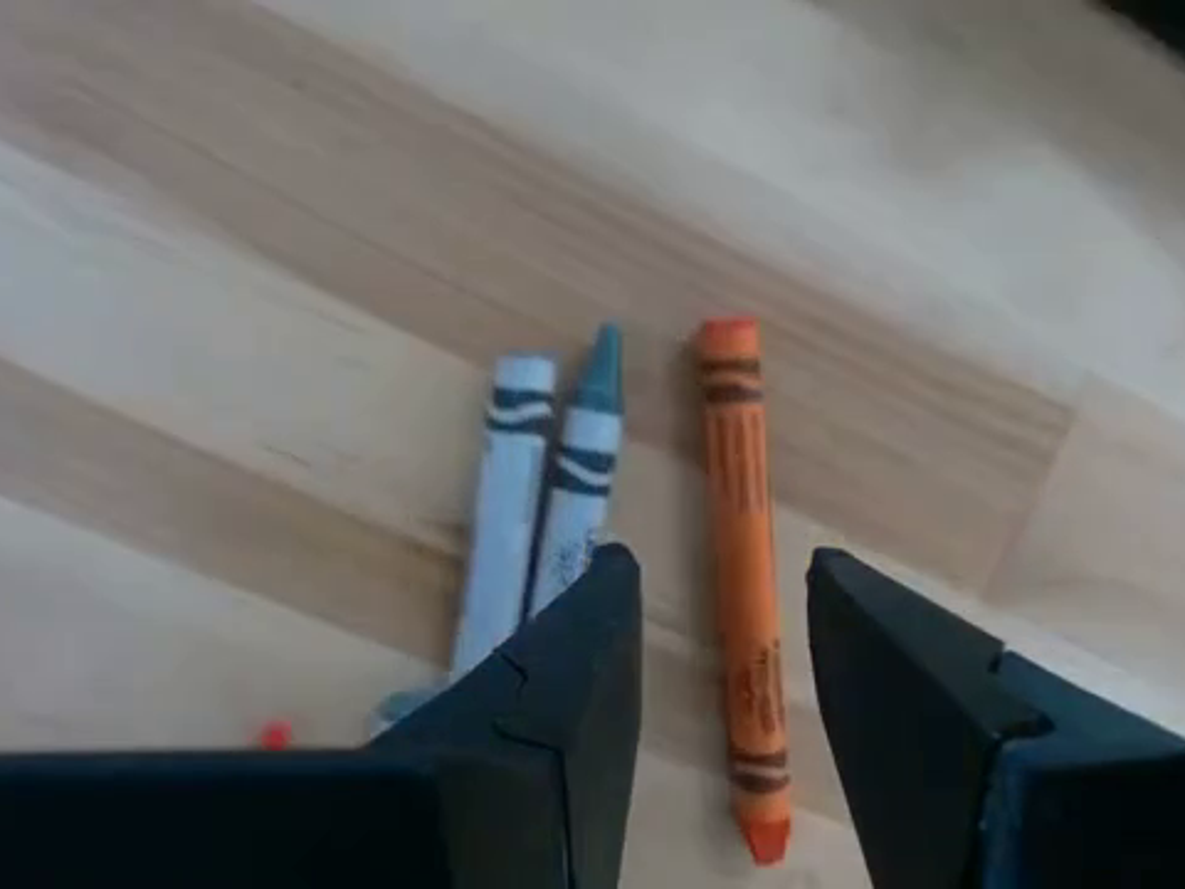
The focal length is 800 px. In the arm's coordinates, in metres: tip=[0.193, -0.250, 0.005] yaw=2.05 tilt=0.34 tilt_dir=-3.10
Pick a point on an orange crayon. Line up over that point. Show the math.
Orange crayon: pixel (731, 569)
Spot straight below the gripper: (717, 559)
Offset right in the picture ≈ 0.002 m
Offset up in the picture ≈ -0.001 m
Picture right, in the arm's axes = (cos(yaw), sin(yaw)) = (cos(2.05), sin(2.05)) = (-0.461, 0.887)
Picture up, in the arm's axes = (-sin(yaw), cos(yaw)) = (-0.887, -0.461)
Move = offset right · picture right + offset up · picture up = 0.002 · (-0.461, 0.887) + (-0.001) · (-0.887, -0.461) = (0.000, 0.002) m
Target = tip + move = (0.193, -0.250) + (0.000, 0.002) = (0.193, -0.248) m
Length of the move = √(0.000² + 0.002²) = 0.002 m
Lined up before the move (within 0.02 m)? 0.002 < 0.02, so yes
